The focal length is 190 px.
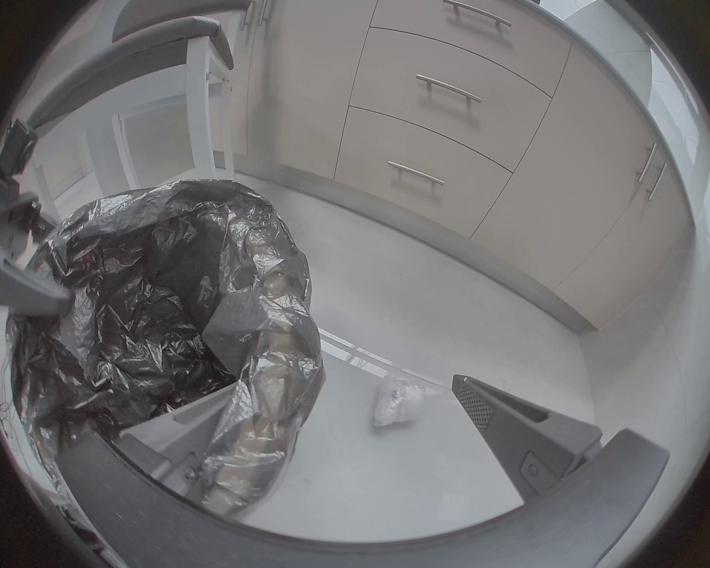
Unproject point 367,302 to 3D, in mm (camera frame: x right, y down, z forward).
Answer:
(26, 41, 419)

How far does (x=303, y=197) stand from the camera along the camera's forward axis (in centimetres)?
65.4

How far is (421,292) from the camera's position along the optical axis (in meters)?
0.476

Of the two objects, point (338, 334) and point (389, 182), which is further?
point (389, 182)

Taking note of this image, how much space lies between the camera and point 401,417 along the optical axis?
0.806 feet

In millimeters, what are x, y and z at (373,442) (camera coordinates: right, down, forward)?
(28, 247, 245)

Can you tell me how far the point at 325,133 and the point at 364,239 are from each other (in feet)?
1.090

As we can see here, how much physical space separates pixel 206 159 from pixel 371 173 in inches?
16.40

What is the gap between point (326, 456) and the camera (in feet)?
0.716

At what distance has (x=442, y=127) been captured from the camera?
34.7 centimetres

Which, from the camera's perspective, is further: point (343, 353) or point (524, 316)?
point (524, 316)

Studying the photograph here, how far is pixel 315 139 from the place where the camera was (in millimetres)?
475

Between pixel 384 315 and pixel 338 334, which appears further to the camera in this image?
pixel 384 315

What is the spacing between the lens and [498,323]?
47.2 centimetres

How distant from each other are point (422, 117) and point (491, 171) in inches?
8.39

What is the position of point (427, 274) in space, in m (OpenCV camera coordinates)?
(0.206, -0.025, 0.529)

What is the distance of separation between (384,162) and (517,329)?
2.083 feet

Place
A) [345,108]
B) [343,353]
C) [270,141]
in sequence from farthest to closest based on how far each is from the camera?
[270,141] → [345,108] → [343,353]

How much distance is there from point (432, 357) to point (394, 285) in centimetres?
19.2

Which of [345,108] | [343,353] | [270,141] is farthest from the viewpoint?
[270,141]

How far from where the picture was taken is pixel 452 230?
55.8cm

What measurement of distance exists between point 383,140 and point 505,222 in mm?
395

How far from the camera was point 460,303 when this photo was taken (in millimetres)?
485
